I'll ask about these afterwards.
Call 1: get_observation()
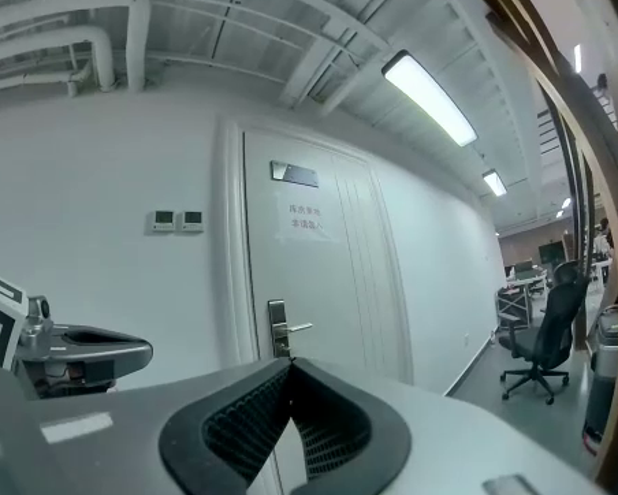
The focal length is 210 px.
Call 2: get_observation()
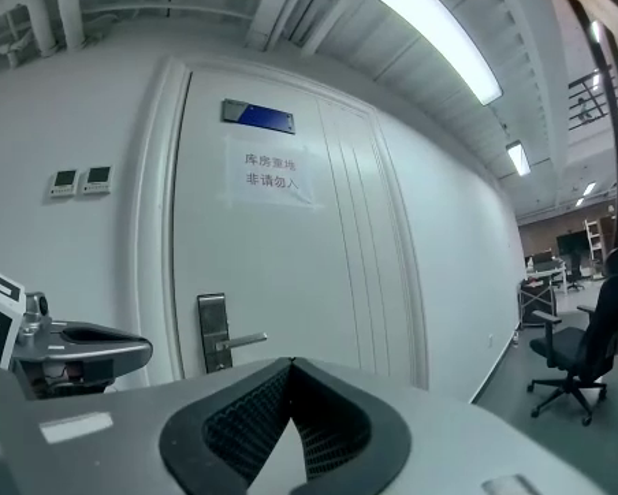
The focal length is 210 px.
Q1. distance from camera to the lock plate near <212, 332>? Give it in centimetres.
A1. 45.3

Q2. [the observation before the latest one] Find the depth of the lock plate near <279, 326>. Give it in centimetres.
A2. 78.1

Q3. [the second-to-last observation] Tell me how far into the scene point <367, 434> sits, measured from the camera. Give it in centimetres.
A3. 4.7

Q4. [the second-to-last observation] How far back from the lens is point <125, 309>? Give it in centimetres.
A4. 52.0

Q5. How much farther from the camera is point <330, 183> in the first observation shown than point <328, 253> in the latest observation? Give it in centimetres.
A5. 47.2

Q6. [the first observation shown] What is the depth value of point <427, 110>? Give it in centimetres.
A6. 114.7

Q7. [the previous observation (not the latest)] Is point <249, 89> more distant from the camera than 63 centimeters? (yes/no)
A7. yes

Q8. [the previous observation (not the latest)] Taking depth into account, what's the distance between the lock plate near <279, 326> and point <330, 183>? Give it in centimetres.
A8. 81.0

